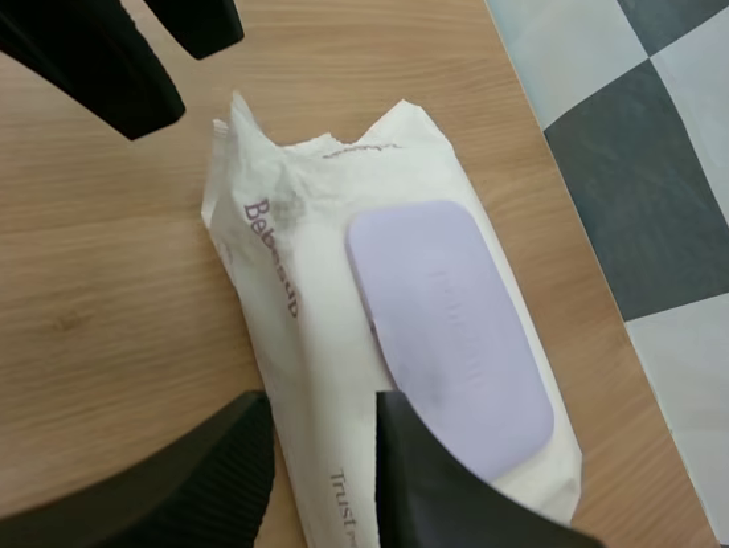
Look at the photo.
**Tell which is farther away: the spot at pixel (x=154, y=470) or the spot at pixel (x=619, y=328). Answer in a sentence.**
Between the spot at pixel (x=619, y=328) and the spot at pixel (x=154, y=470), the one that lies farther from the camera is the spot at pixel (x=619, y=328).

**Say which is more distant from the camera: the spot at pixel (x=655, y=526) or the spot at pixel (x=353, y=343). Answer in a sentence.**
Of the spot at pixel (x=655, y=526) and the spot at pixel (x=353, y=343), the more distant from the viewpoint is the spot at pixel (x=655, y=526).

**What's the camera depth reading for the spot at pixel (x=610, y=31)? No need to be exact. Tell me briefly.**
The depth of the spot at pixel (x=610, y=31) is 33cm.

**how far away is the spot at pixel (x=708, y=388) from the camera in this shot
No need to be exact. Answer in a sentence.**
From where the picture was taken, the spot at pixel (x=708, y=388) is about 32cm away.

**depth from camera for the spot at pixel (x=21, y=179)
No need to be exact. Answer in a sentence.**
Measured from the camera, the spot at pixel (x=21, y=179) is 23cm away.

